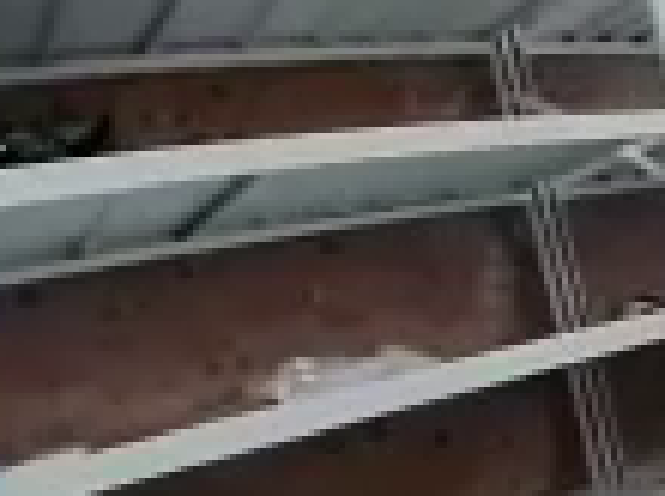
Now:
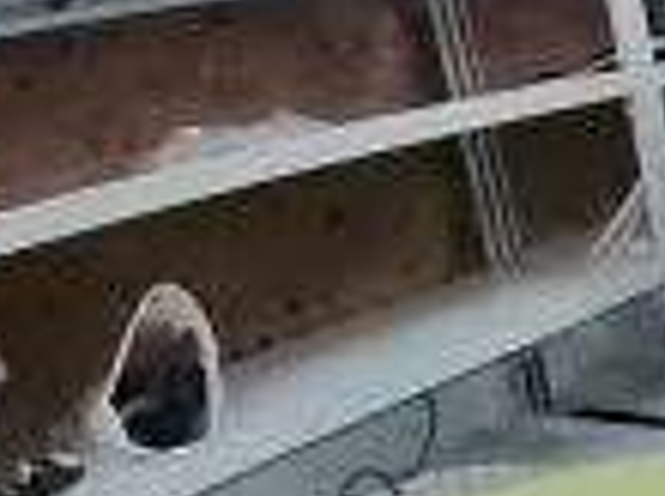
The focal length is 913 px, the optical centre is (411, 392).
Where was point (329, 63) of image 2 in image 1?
[437, 291]
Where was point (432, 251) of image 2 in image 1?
[536, 469]
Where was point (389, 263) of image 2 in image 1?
[494, 482]
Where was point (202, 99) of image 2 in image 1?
[314, 327]
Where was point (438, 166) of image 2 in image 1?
[543, 395]
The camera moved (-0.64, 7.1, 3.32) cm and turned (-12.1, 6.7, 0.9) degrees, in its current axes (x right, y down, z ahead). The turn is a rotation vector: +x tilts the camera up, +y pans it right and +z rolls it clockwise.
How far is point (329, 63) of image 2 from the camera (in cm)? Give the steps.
In image 1: (437, 291)
Lens distortion: too large to triangulate
Estimated depth: about 222.9 cm
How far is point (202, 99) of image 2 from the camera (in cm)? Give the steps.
In image 1: (314, 327)
Lens distortion: too large to triangulate
Estimated depth: about 203.3 cm
